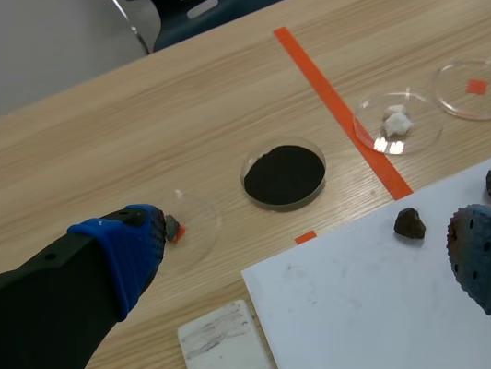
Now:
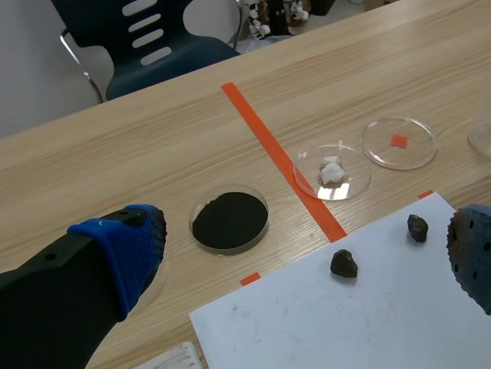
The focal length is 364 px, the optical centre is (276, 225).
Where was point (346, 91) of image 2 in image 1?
[415, 32]
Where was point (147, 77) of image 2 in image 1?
[194, 29]
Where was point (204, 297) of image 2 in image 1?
[257, 255]
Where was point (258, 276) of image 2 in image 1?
[314, 234]
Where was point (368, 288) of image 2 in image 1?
[437, 251]
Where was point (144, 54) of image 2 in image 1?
[190, 7]
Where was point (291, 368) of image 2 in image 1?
[349, 332]
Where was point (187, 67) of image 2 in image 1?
[235, 19]
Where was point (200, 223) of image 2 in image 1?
[252, 178]
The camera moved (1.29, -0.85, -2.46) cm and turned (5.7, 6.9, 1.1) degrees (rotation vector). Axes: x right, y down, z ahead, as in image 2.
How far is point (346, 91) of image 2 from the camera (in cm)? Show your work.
Same point in image 1: (415, 32)
Lens distortion: small
With the camera's turn undone = (415, 32) rotated by (-5.7, -6.9, -1.1) degrees = (359, 80)
Parallax in x = 359 − 346 = 13 px
Pixels from centre = 359 − 276 = 83 px
Depth = (focal length × move right − pixels from centre × move ahead) / parallax = (364 × 1.29 − 83 × (-2.46)) / 13 = (469.56 − (-204.18)) / 13 = 673.74 / 13 = 51.8 cm
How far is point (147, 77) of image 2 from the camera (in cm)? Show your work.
Same point in image 1: (194, 29)
Lens distortion: small
With the camera's turn undone = (194, 29) rotated by (-5.7, -6.9, -1.1) degrees = (148, 70)
Parallax in y = 70 − 77 = -7 px, too small to triangulate
Depth by eye ≈ 108.4 cm
